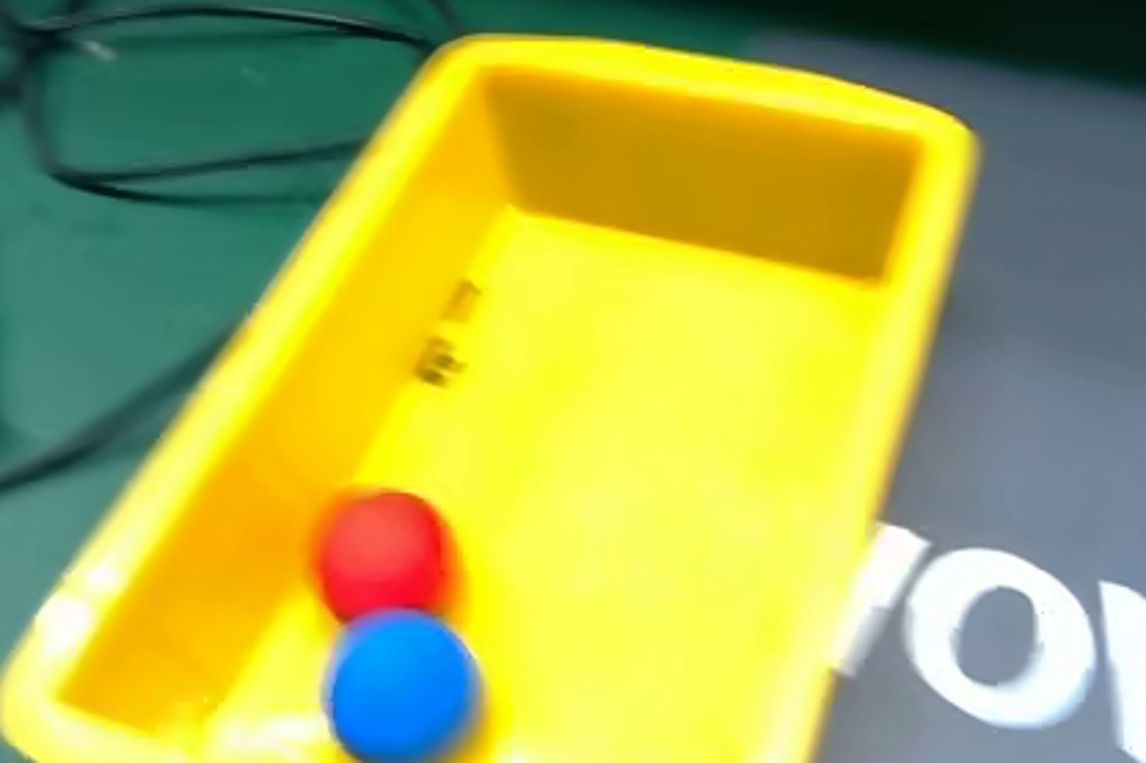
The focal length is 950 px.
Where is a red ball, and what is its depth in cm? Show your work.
Location: (387, 552)
Endpoints: (315, 556), (450, 556)
Span in pixels = 450 - 315 = 135 px
Physical span ≈ 3.1 cm
Distance from the camera = focal length · physical span / span in pixels = 950 · 3.1 / 135 = 21.8 cm
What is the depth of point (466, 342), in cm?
27.8
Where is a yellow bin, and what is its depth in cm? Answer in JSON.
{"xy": [632, 81], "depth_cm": 25.4}
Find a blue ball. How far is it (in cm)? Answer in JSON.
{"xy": [403, 687], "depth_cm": 20.6}
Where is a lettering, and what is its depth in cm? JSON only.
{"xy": [1130, 676], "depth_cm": 22.8}
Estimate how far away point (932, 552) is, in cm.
24.6
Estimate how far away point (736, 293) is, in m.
0.283
